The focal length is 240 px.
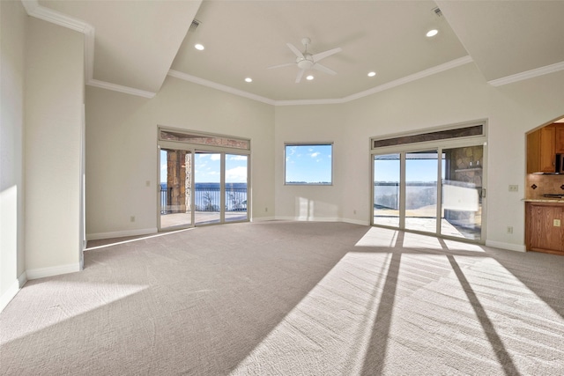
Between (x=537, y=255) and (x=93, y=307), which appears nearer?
(x=93, y=307)

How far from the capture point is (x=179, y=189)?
19.3 feet

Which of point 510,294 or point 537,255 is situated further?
point 537,255

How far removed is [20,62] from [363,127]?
6447mm

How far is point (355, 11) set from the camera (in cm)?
349

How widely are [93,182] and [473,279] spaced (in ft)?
21.2

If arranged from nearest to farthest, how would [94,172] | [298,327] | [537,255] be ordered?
[298,327] → [537,255] → [94,172]

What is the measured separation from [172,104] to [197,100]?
641 mm

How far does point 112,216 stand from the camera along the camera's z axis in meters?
4.96

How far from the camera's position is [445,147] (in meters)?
5.10

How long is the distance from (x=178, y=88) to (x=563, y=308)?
7.04 m

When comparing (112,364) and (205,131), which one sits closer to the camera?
(112,364)

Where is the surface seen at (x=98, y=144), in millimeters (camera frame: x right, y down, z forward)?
(-3704, -870, 4824)

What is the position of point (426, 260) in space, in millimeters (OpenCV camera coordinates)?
(2133, 1070, 3543)

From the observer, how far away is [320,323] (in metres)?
1.92

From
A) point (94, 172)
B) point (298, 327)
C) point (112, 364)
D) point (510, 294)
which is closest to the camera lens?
point (112, 364)

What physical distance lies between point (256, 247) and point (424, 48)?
4.77 meters

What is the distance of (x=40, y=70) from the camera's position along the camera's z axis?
283 centimetres

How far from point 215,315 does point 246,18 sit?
407cm

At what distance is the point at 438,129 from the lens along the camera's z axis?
5.20 metres

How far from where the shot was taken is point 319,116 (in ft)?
23.7

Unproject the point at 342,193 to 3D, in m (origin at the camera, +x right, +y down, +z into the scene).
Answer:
(1.79, 0.16, 7.09)

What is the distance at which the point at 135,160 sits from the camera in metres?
5.20
